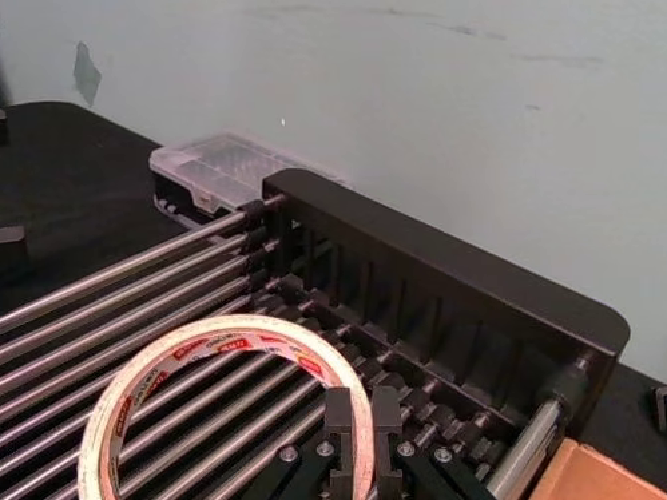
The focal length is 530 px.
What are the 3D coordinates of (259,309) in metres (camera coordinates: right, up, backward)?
(-0.046, -0.038, -0.335)

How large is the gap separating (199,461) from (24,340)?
3.79 inches

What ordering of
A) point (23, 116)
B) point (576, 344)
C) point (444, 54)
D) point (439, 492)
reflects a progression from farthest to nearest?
point (23, 116)
point (444, 54)
point (576, 344)
point (439, 492)

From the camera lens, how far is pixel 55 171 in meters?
0.525

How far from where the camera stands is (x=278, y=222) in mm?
331

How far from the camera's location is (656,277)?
0.294 meters

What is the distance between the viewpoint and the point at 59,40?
0.667 m

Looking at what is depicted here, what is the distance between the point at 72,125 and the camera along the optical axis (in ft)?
2.076

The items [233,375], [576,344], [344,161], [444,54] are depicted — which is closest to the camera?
[576,344]

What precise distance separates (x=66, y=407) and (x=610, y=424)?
28.8 centimetres

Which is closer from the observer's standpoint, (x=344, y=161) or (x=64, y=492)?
(x=64, y=492)

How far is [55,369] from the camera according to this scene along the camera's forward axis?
0.879ft

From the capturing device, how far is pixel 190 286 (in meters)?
0.303

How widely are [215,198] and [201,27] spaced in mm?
186

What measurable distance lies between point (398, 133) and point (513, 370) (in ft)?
0.630

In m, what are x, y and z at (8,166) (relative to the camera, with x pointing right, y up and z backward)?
(-0.326, 0.084, -0.528)

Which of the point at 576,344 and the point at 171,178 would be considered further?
the point at 171,178

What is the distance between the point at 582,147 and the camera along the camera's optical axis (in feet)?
0.962

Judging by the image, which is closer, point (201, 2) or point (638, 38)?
point (638, 38)

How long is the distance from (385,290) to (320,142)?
176 millimetres

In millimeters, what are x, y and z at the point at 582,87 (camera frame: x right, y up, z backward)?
(135, 88, -280)

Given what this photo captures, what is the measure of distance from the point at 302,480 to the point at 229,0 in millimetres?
407

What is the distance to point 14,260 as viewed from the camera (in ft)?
0.746
